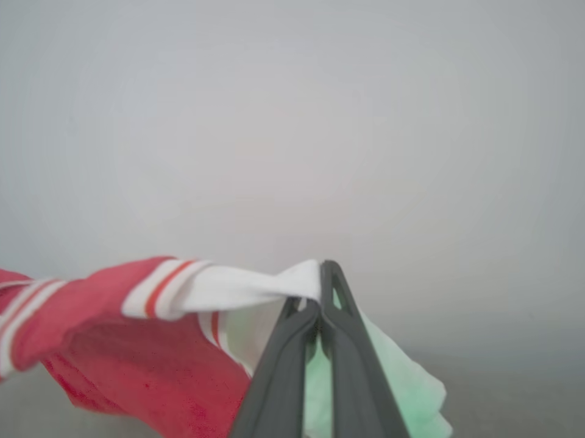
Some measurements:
How far would I have to move to get from the surface at (425, 86) to the surface at (519, 308) in a straight line? Use cm. Round it. Spell it out.
Thirty-three centimetres
Estimate the camera's range to the surface at (519, 308). Use cm. Round it. Spell it out.
Thirty-nine centimetres
Report the depth value at the surface at (274, 106). Use cm. Round it. Spell it out.
Thirty-five centimetres
Camera-to-surface at (406, 158) range? Use cm. Round it. Spell it out.
Thirty-four centimetres
Let me know the depth of the surface at (499, 59). Use cm. Round it. Spell it out.
Twenty-six centimetres
